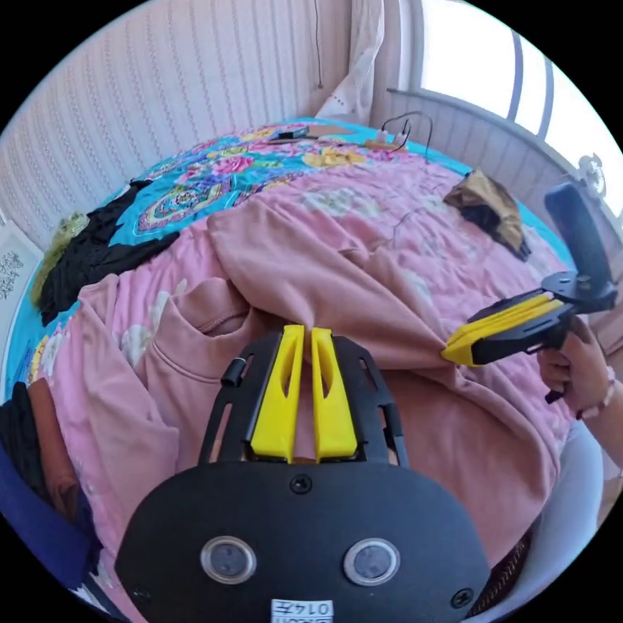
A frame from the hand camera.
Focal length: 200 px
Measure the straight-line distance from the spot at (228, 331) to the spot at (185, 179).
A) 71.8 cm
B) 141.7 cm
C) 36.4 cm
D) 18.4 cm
A

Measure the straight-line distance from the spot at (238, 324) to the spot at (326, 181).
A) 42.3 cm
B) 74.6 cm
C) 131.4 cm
A

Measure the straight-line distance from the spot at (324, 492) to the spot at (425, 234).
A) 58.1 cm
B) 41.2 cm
B

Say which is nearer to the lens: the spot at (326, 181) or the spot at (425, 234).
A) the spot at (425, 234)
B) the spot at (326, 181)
A

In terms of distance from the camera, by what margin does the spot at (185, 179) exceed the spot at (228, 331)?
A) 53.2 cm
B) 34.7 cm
B

